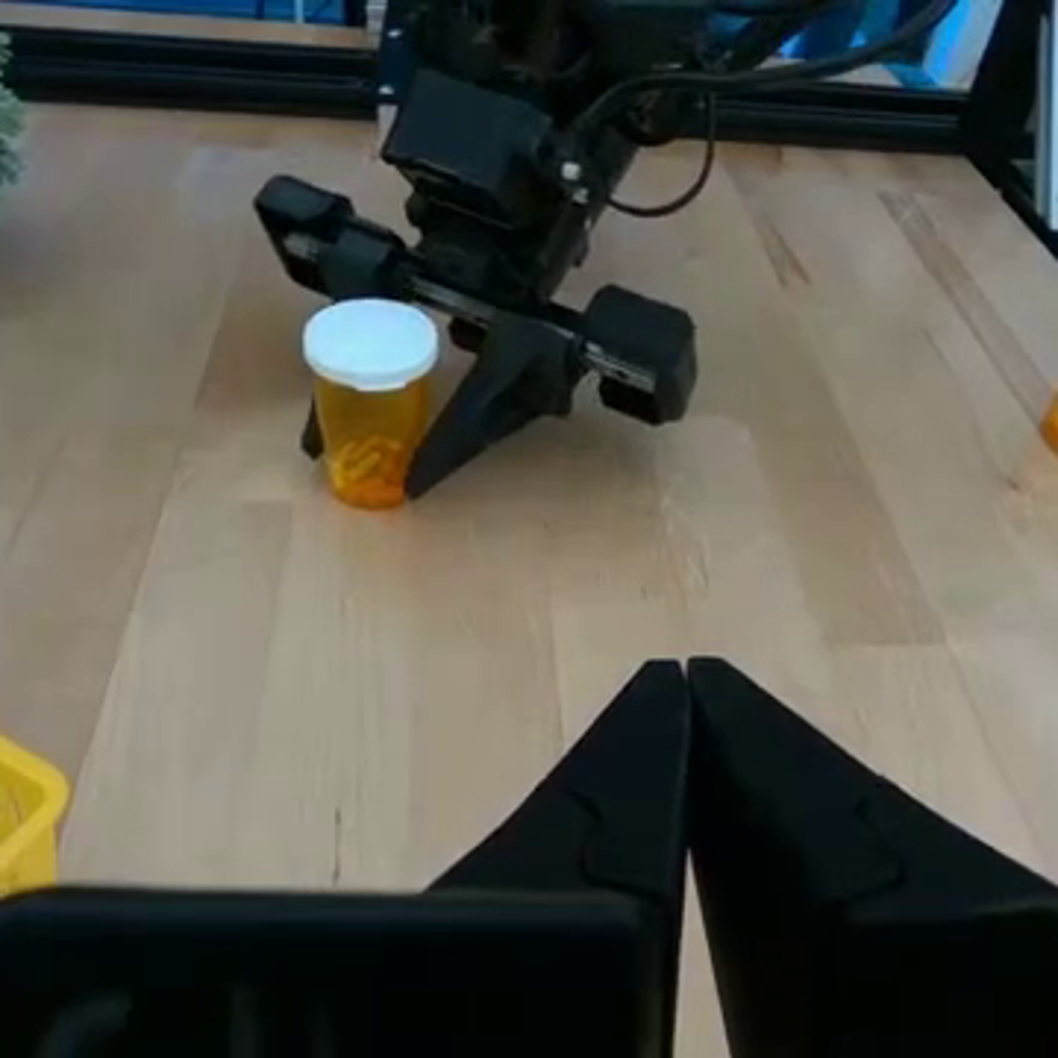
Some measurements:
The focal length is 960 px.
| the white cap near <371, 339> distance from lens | 0.32 m. |
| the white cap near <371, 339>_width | 0.04 m. |
